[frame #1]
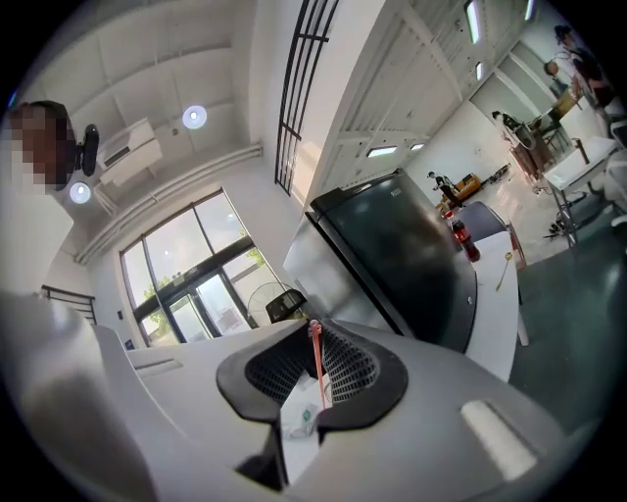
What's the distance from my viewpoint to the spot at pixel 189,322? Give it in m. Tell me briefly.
Somewhere near 2.34 m.

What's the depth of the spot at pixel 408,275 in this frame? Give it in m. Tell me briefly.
Somewhere near 0.23 m.

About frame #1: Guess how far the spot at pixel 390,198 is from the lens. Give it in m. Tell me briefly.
I'd estimate 0.29 m.

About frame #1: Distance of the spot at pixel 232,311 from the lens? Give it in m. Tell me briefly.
It's about 2.66 m away.

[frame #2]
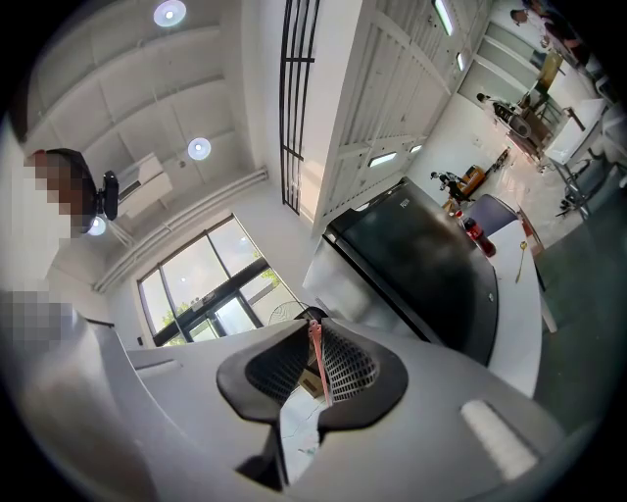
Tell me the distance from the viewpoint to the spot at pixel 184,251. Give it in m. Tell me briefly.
Roughly 3.16 m from the viewpoint.

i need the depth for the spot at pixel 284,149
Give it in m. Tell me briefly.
Estimated at 2.52 m.

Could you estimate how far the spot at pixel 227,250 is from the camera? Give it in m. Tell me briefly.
The camera is 3.35 m from the spot at pixel 227,250.

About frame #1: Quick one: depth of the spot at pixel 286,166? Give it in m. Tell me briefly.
Maybe 2.93 m.

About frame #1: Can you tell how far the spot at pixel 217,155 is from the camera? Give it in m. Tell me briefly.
Close to 3.14 m.

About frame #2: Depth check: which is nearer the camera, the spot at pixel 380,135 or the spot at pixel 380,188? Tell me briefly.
The spot at pixel 380,135 is in front.

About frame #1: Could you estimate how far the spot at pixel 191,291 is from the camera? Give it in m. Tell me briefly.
Close to 2.55 m.

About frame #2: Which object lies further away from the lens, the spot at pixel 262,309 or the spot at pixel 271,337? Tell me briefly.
The spot at pixel 262,309 is deeper.

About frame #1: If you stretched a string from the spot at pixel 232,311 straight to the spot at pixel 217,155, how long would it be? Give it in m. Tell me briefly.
Around 3.92 m, point to point.

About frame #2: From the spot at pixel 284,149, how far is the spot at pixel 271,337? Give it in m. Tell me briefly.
Estimated: 3.19 m.

